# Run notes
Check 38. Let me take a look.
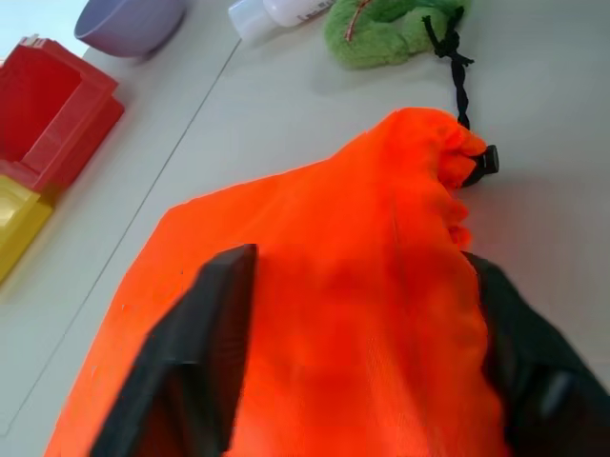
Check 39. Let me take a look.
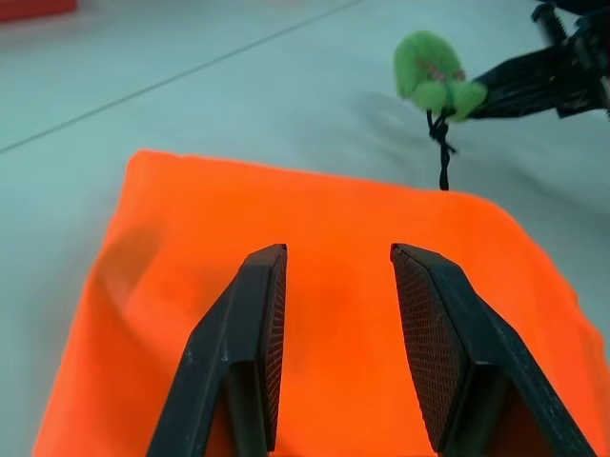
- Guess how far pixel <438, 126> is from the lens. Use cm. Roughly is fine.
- 25 centimetres
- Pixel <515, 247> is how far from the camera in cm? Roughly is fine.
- 21 centimetres
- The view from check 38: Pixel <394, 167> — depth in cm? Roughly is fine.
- 10 centimetres
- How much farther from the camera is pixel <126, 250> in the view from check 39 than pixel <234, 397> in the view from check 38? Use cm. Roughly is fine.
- 9 centimetres
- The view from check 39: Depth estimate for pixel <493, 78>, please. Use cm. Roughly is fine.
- 24 centimetres
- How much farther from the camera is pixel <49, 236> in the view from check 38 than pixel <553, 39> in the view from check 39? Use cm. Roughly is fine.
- 14 centimetres
